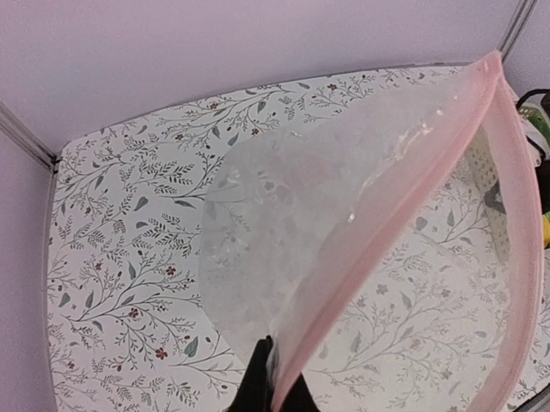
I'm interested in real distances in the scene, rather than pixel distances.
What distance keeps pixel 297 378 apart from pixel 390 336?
1.162ft

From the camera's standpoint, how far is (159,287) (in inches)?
16.02

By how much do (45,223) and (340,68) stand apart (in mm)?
700

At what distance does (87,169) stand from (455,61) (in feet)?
2.95

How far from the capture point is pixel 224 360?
0.36m

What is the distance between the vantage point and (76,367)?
1.160 feet

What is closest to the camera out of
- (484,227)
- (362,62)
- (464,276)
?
(464,276)

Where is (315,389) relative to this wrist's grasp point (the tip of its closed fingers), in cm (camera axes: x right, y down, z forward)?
(5.8, 19.8, 24.1)

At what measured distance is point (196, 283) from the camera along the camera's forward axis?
40.6 centimetres

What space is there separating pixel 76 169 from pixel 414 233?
2.107 ft

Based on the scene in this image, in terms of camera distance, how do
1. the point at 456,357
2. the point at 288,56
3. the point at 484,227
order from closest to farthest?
1. the point at 456,357
2. the point at 484,227
3. the point at 288,56

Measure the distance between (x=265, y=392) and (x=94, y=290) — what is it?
1.511 ft

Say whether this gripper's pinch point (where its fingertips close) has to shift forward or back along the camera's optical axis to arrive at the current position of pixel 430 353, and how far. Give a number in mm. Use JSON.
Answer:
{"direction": "forward", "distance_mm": 243}

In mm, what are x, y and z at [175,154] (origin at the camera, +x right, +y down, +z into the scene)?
(-173, -85, 503)

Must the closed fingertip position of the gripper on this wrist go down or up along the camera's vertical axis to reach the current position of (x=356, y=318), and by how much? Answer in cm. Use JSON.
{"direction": "down", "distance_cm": 10.8}

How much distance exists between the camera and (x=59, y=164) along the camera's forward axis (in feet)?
1.73

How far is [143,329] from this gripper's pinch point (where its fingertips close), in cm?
37.1

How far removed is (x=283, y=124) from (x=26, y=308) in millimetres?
593

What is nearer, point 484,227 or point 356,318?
point 356,318

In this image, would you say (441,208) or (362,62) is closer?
(441,208)

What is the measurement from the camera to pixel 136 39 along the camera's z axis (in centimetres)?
40.5

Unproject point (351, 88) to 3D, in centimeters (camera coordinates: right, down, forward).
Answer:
(15.7, -22.7, 54.1)

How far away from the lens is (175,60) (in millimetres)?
468

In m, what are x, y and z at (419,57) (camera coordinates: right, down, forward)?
(0.346, -0.341, 0.570)

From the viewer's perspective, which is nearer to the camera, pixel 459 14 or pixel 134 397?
pixel 134 397

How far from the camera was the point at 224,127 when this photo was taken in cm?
51.9

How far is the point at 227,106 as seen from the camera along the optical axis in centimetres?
54.1
